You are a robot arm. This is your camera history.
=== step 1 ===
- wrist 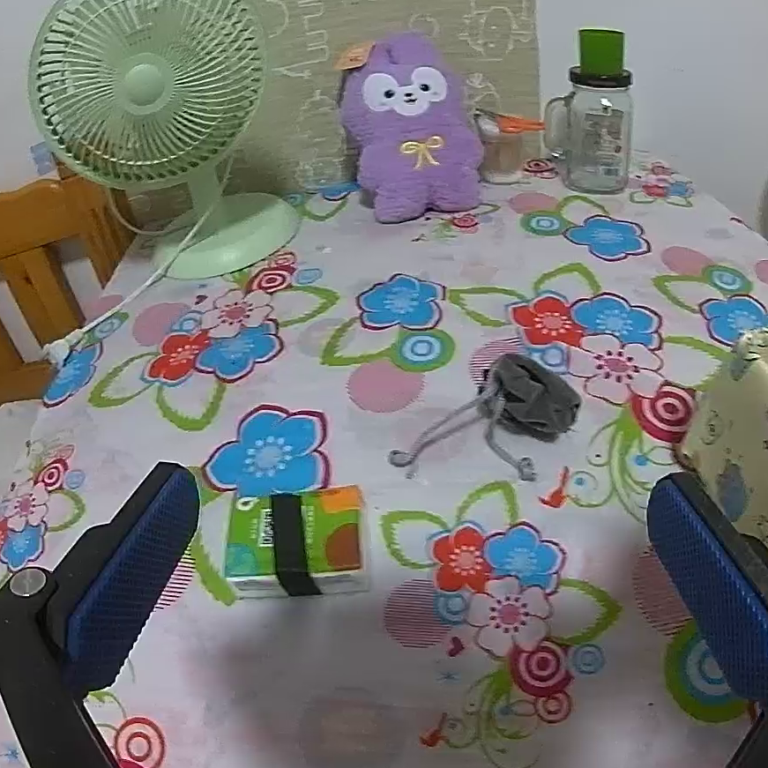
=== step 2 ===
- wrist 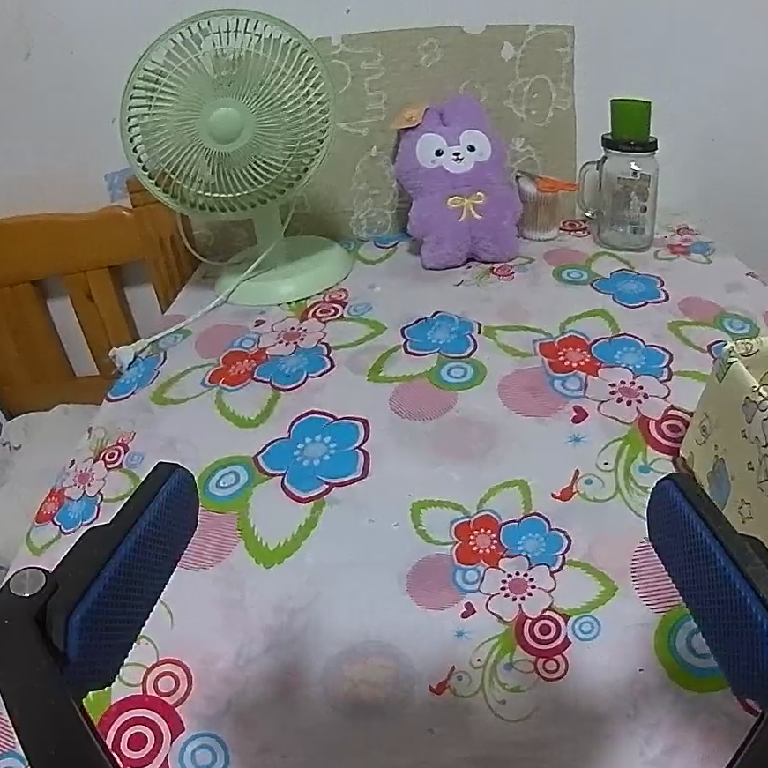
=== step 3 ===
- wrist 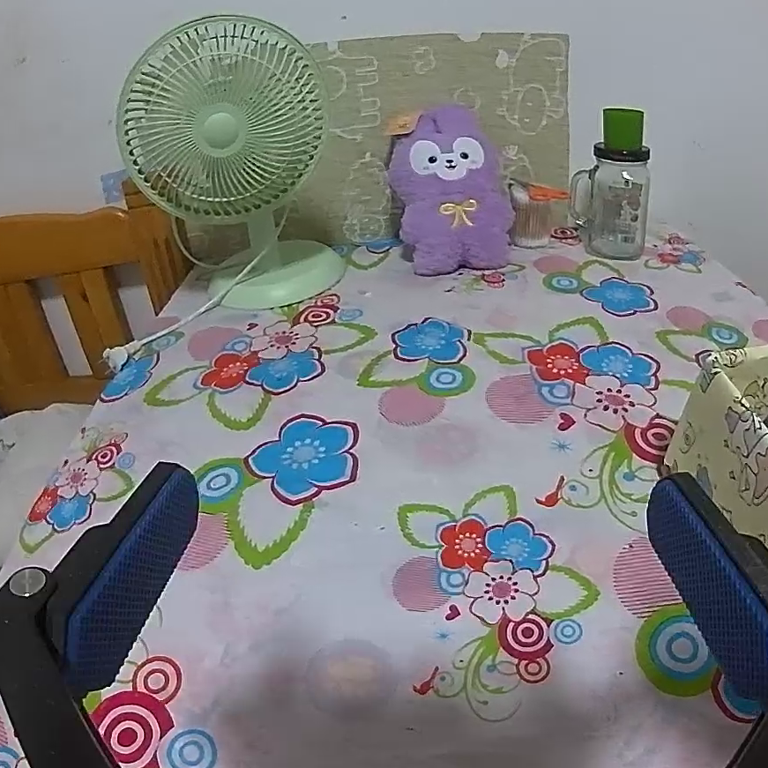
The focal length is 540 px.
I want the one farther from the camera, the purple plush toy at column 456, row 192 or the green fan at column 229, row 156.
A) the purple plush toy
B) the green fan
A
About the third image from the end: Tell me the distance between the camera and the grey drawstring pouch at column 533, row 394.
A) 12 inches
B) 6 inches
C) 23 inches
A
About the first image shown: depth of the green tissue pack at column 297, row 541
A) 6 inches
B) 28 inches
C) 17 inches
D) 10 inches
D
